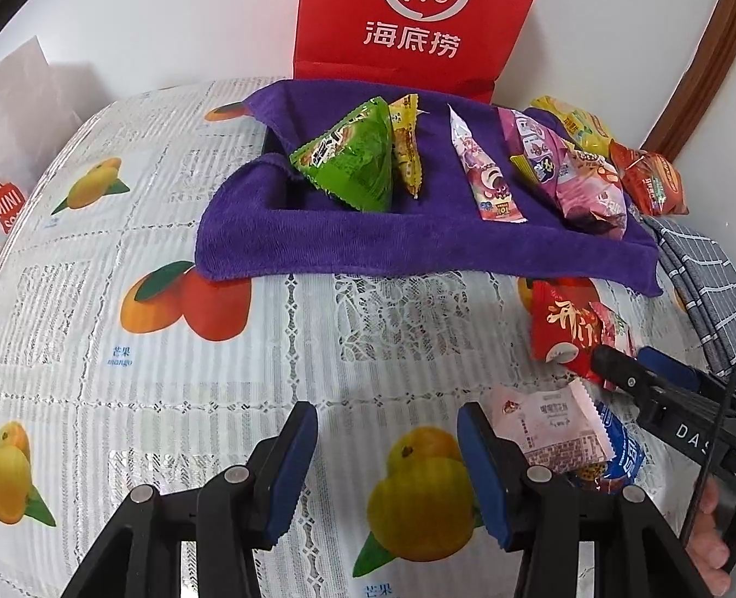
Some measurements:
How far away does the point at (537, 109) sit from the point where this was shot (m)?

0.348

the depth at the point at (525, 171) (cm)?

24.1

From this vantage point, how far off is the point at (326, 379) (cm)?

15.8

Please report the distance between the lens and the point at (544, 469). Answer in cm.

7.0

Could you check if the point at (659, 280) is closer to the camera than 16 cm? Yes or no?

No.

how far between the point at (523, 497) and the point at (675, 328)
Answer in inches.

12.3

